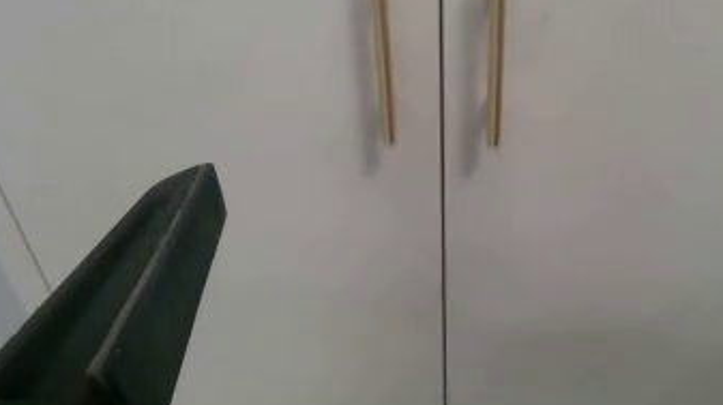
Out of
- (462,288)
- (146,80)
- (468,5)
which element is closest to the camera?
(468,5)

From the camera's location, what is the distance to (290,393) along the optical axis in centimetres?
76.2

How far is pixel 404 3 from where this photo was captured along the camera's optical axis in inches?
18.75

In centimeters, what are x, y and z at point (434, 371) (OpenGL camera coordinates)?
(7.5, -17.3, -71.5)

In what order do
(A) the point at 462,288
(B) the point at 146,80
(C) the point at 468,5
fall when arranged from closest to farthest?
(C) the point at 468,5
(B) the point at 146,80
(A) the point at 462,288

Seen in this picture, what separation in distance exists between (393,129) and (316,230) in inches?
5.66

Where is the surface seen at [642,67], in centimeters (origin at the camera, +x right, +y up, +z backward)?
(19.8, 9.5, -48.0)

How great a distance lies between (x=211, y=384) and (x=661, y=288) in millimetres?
469

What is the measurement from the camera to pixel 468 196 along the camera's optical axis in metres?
0.571

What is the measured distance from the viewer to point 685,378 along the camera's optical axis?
678 mm

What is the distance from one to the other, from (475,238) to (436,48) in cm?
18.0

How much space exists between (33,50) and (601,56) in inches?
16.14

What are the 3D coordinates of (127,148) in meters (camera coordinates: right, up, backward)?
(-0.185, 0.043, -0.585)

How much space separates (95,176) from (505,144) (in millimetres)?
337

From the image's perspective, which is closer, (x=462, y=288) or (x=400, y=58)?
(x=400, y=58)

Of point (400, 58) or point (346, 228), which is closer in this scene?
point (400, 58)

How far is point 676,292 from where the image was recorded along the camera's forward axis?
1.991 ft

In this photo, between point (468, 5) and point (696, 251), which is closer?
point (468, 5)

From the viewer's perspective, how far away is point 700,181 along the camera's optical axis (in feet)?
1.743

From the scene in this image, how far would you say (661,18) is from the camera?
0.457m

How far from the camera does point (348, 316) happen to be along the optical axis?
67.7 centimetres

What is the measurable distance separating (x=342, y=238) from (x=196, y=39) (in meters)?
0.204

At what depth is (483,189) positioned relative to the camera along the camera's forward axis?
0.564 m
